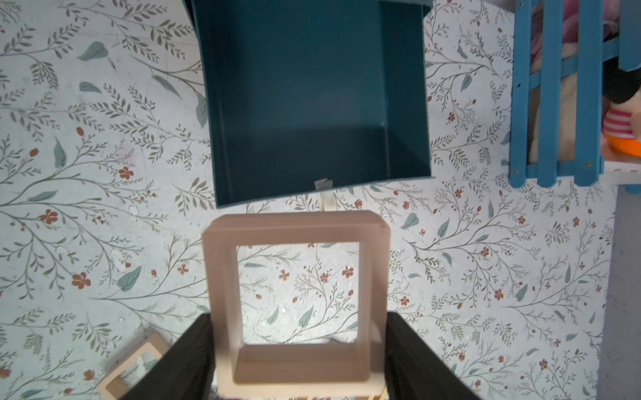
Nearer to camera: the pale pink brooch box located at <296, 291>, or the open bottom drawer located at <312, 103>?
open bottom drawer
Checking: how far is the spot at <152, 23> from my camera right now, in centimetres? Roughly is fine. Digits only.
27
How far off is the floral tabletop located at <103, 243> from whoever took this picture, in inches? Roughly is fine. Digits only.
10
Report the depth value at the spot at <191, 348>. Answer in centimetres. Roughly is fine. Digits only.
7
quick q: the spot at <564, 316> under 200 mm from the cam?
no
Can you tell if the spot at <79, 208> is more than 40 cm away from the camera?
no
